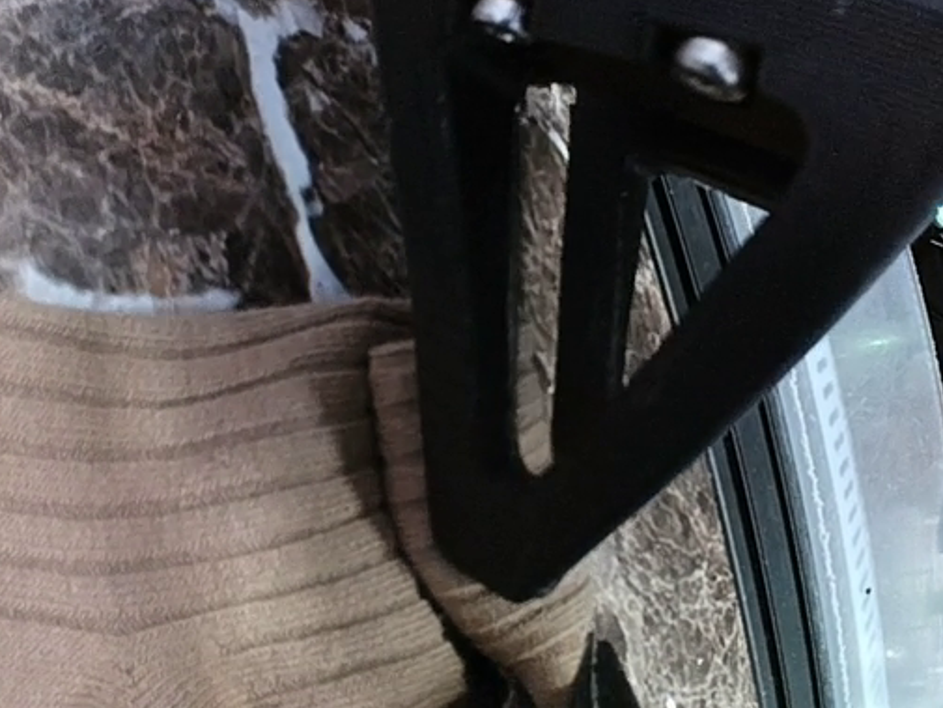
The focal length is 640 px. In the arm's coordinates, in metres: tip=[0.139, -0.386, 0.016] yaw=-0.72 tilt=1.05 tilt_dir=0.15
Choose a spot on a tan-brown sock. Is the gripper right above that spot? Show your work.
Tan-brown sock: pixel (536, 639)
Spot straight below the gripper: (511, 661)
Error right in the picture ≈ -0.014 m (measured in the arm's xy plane; from this camera angle, the point appears right of the landing spot)
Error up in the picture ≈ 0.008 m
Picture right, in the arm's axes = (cos(yaw), sin(yaw)) = (cos(-0.72), sin(-0.72)) = (0.752, -0.659)
Picture up, in the arm's axes = (-sin(yaw), cos(yaw)) = (0.659, 0.752)
Move = error right × picture right + error up × picture up = -0.014 × (0.752, -0.659) + 0.008 × (0.659, 0.752) = (-0.005, 0.015) m
Goal = tip + move = (0.139, -0.386) + (-0.005, 0.015) = (0.134, -0.371) m
Length of the move = √((-0.005)² + 0.015²) = 0.016 m
Lined up (within 0.02 m)? 0.016 < 0.02, so yes
